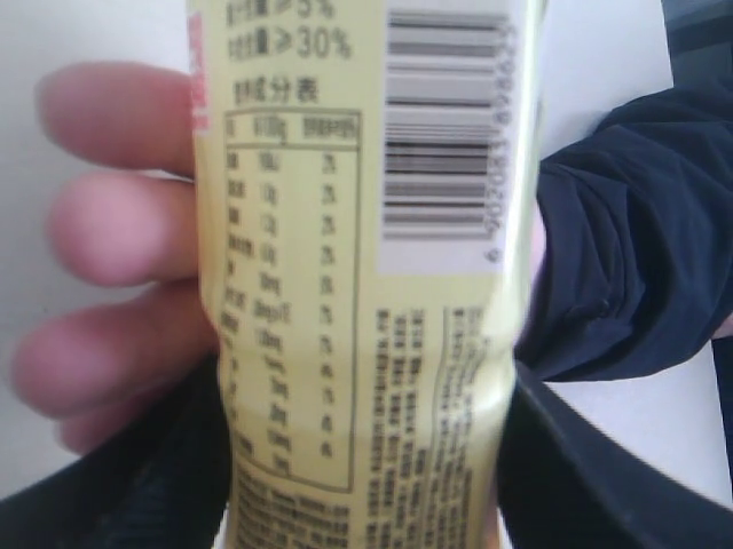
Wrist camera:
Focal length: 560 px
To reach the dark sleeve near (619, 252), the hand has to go right.
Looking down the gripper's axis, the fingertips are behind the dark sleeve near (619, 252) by 13 centimetres.
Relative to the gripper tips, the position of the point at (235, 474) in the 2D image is lower.
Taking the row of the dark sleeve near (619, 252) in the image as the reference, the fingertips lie below it.
